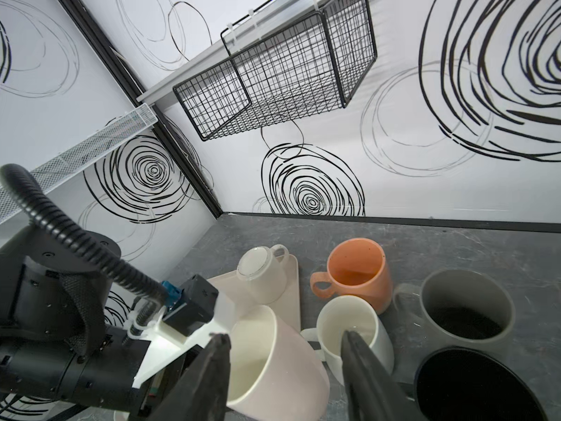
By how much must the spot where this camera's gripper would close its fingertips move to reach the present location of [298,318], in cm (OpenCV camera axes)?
(3.3, 13.5, 33.9)

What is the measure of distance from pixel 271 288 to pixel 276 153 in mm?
328

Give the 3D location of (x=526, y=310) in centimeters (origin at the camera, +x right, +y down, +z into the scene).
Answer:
(32.5, 12.3, 30.5)

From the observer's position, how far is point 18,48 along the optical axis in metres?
0.544

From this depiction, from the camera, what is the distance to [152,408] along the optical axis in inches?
7.38

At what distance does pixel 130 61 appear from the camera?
2.190ft

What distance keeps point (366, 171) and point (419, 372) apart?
375 mm

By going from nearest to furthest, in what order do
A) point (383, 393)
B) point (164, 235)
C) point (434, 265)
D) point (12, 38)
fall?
point (383, 393) < point (434, 265) < point (12, 38) < point (164, 235)

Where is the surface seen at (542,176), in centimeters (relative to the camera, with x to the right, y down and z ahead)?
(40.7, -5.0, 35.5)

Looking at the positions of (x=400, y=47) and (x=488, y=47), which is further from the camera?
(x=400, y=47)

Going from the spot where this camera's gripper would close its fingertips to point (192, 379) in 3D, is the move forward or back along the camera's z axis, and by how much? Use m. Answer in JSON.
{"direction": "back", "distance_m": 0.026}

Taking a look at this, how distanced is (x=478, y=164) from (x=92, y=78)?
920 mm

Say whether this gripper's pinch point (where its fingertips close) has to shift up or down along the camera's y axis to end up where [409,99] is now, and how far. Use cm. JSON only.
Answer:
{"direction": "up", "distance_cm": 22.5}

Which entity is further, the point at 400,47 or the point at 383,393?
the point at 400,47

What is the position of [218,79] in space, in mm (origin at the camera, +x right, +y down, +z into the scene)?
(-128, -257, 494)

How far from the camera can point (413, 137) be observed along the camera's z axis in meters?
0.424

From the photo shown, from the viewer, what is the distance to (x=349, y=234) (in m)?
0.538

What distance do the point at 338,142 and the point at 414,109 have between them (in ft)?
0.515

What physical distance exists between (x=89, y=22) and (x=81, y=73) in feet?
0.416

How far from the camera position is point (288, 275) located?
1.706 feet

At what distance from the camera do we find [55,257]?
0.167 m

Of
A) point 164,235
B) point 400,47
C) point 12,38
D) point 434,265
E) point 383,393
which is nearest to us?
point 383,393

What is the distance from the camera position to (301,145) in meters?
0.569

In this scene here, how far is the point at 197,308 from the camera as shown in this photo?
0.174 m

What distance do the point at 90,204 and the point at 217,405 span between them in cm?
75.7

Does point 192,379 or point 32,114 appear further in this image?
point 32,114

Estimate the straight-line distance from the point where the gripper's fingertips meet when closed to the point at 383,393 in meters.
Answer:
0.042
